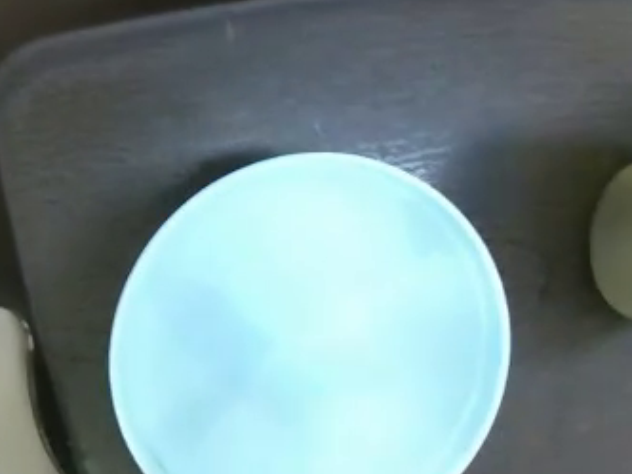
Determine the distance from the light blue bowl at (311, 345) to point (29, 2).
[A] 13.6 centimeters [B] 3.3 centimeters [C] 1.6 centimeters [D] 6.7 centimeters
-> A
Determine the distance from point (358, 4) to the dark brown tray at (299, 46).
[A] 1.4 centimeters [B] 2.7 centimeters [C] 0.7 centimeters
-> B
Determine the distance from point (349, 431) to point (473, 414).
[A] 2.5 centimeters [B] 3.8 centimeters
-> B
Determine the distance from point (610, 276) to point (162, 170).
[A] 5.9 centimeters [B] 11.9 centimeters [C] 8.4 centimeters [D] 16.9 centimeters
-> D
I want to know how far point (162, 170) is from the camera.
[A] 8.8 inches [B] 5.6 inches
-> A
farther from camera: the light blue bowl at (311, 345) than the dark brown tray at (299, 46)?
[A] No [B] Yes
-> A
